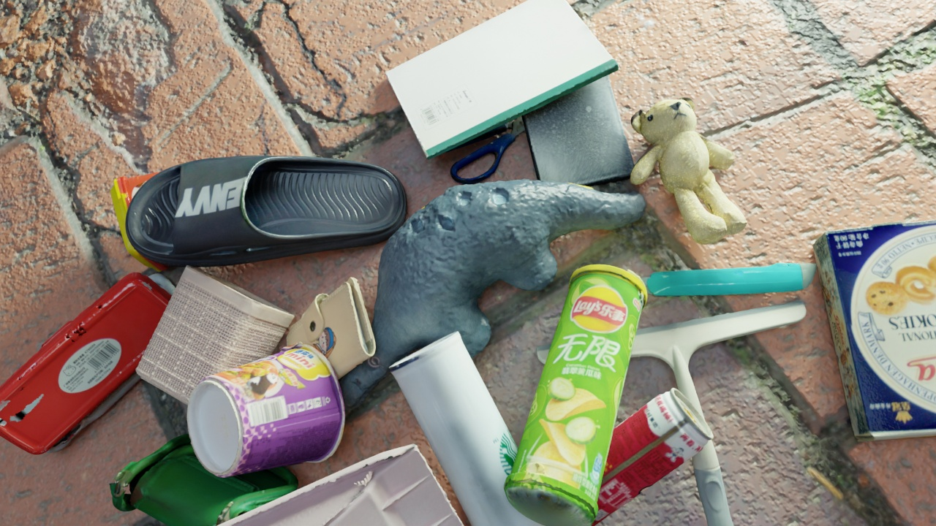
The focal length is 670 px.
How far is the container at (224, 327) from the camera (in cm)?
64.3
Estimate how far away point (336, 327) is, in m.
0.619
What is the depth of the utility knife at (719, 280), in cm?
62.6
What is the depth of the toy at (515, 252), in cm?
63.3
